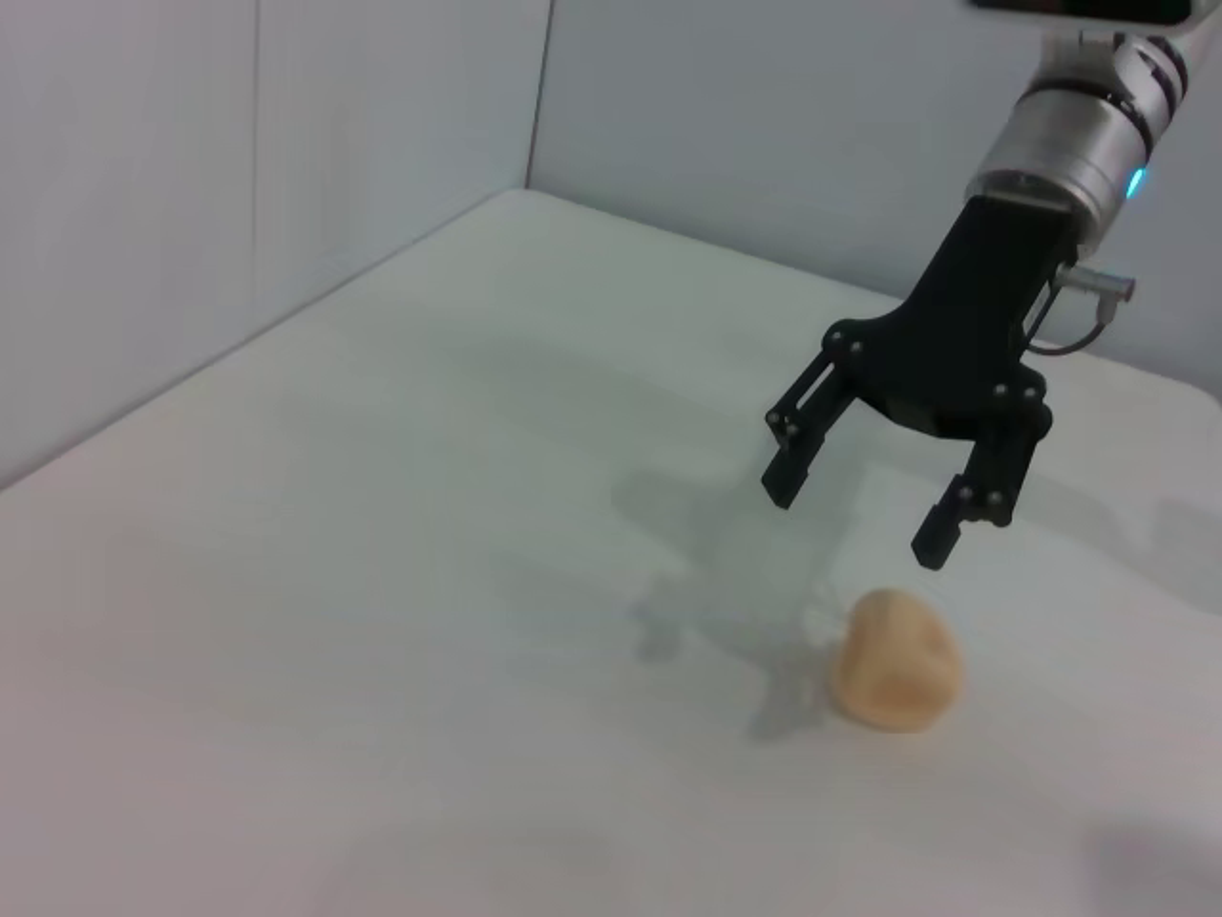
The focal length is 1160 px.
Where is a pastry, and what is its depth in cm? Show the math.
Pixel: (898, 658)
Edges: (878, 728), (923, 602)
Apparent size = √((923 - 878)² + (728 - 602)²) = 134 px
Physical size ≈ 6.0 cm
Distance from the camera = focal length × physical size / apparent size = 1160 × 6.0 / 134 = 51.9 cm
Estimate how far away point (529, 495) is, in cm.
60.5
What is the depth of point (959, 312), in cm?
45.8
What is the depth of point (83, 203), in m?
0.505
